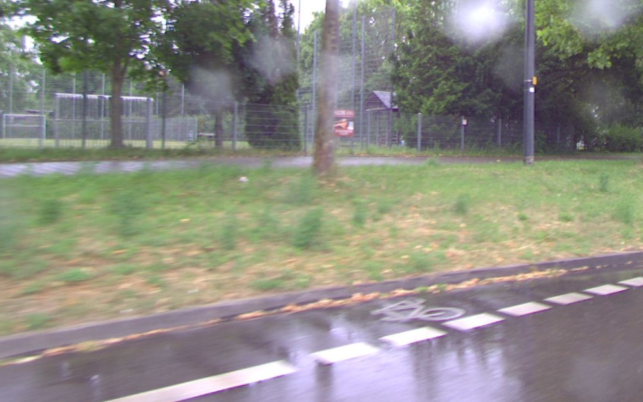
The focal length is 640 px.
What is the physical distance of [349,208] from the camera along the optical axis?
30.4ft

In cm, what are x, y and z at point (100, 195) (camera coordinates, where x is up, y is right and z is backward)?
(10, -298, -924)

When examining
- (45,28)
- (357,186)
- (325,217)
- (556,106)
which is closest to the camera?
(325,217)

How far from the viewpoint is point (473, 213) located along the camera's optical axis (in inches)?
387

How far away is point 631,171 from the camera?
16989 millimetres

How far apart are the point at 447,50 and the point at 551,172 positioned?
33.8 ft

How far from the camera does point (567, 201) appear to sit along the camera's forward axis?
10.9 m

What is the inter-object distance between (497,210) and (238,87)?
1070cm

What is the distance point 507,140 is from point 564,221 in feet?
63.1

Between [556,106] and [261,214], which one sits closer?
[261,214]

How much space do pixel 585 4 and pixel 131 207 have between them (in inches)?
613

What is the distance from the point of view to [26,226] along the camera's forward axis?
742cm

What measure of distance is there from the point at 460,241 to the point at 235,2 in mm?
10087

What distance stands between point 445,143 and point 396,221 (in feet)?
62.7

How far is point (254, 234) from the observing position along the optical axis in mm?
7589

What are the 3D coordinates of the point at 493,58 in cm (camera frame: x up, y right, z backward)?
(561, 710, -2555)

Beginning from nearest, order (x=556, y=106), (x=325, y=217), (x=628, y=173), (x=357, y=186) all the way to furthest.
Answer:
(x=325, y=217), (x=357, y=186), (x=628, y=173), (x=556, y=106)

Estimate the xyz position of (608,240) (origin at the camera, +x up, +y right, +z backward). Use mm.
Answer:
(-550, 4036, -8756)

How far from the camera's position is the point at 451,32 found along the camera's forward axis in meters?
25.0

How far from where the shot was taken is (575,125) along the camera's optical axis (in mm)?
30296

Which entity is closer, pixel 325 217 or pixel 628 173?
pixel 325 217

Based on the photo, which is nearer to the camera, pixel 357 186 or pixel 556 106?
pixel 357 186

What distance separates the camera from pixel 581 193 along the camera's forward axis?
1281 centimetres
